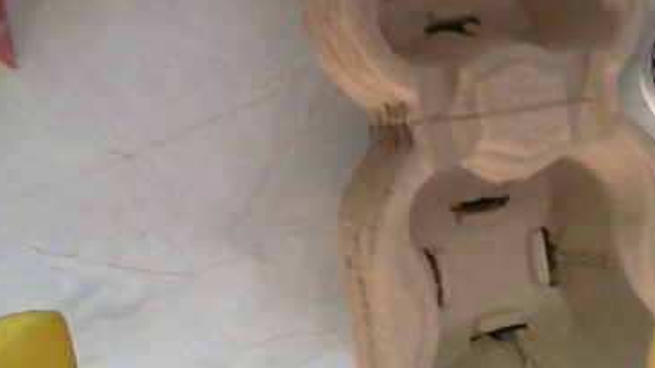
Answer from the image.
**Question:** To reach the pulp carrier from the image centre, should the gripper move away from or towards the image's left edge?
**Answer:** Away from.

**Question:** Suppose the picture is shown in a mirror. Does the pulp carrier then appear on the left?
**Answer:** Yes.

